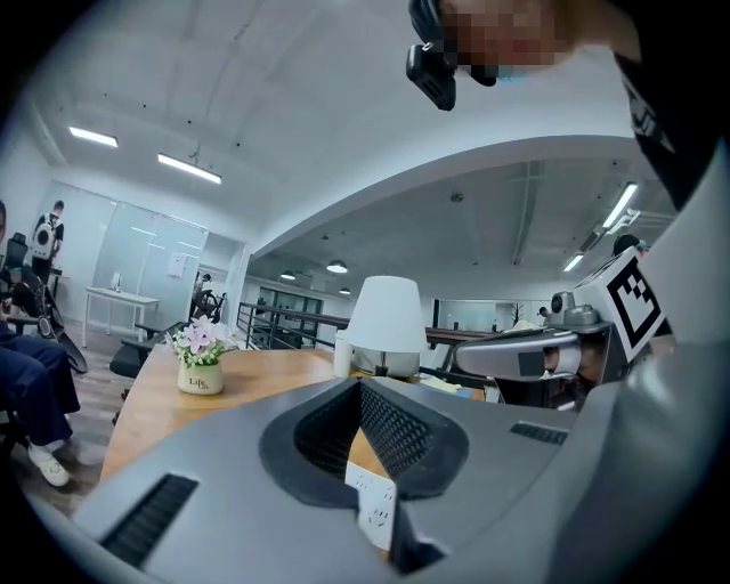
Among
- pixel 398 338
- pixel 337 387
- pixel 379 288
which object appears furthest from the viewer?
pixel 379 288

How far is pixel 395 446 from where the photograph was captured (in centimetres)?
6.8

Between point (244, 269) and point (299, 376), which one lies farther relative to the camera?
point (244, 269)

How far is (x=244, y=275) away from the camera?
3438 millimetres

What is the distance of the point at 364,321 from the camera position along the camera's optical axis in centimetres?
38.0

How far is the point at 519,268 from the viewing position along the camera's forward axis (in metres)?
3.991

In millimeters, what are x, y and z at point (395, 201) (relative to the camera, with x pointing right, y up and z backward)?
(578, 1634, -2837)

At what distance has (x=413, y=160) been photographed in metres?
1.138

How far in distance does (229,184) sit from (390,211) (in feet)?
11.531

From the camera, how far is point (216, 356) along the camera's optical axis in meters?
0.335

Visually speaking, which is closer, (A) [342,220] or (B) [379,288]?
(B) [379,288]

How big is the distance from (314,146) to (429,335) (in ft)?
10.546

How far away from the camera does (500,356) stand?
0.105m

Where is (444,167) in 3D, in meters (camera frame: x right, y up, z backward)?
(0.601, 0.929, -1.037)

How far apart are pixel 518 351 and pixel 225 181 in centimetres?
469.5

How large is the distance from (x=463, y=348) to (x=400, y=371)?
2.057 ft

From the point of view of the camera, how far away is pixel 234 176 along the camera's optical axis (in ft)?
9.027

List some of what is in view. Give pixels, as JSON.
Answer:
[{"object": "strip", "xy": [372, 502]}]
